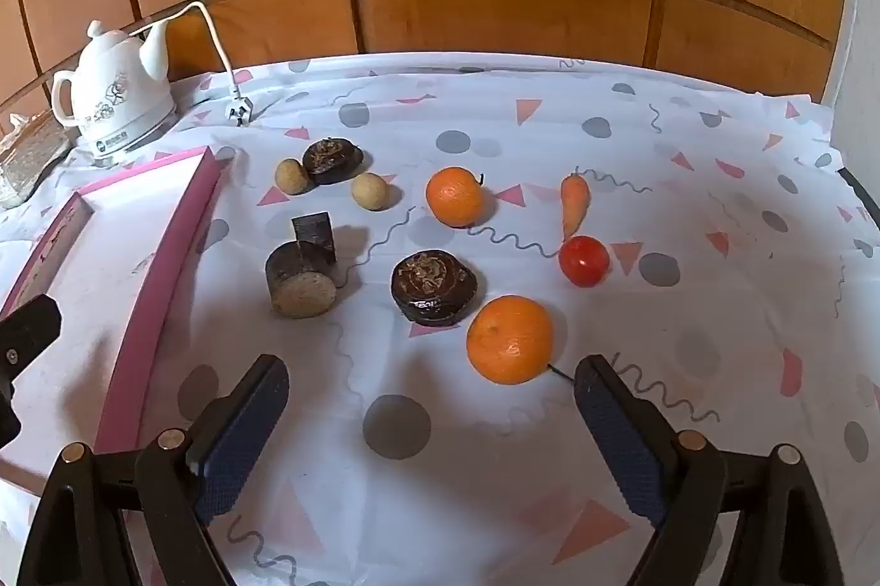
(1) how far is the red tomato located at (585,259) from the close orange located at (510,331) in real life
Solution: Approx. 2.9 inches
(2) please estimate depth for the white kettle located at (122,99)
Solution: Approx. 13.8 inches
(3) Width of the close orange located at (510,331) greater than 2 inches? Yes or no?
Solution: No
